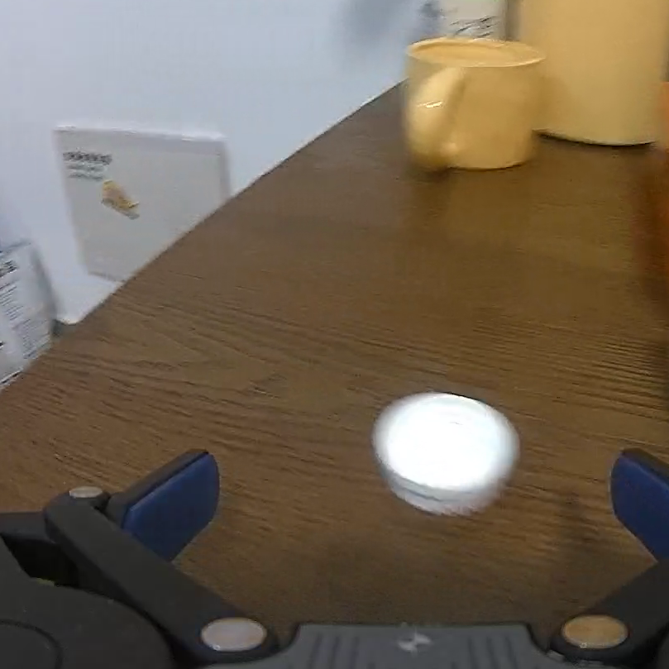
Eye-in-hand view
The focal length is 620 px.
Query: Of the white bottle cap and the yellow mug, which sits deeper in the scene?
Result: The yellow mug
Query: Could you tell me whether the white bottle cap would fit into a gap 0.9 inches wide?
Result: Nope
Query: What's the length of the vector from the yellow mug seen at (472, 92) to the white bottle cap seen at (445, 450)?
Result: Approximately 10.5 inches
